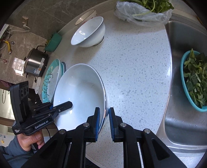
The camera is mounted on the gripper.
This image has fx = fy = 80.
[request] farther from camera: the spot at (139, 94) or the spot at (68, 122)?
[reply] The spot at (68, 122), it's more distant.
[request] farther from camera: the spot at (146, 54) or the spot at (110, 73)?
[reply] The spot at (110, 73), it's more distant.
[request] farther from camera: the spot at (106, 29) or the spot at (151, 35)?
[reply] The spot at (106, 29), it's more distant.
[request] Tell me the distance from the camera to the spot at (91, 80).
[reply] Estimated at 15.6 centimetres.
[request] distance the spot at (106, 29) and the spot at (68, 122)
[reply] Just about 28.4 centimetres.
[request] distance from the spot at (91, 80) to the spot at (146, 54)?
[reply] Best guess: 12.2 centimetres.
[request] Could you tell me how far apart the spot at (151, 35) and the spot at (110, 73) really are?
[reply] Around 13.4 centimetres, point to point.
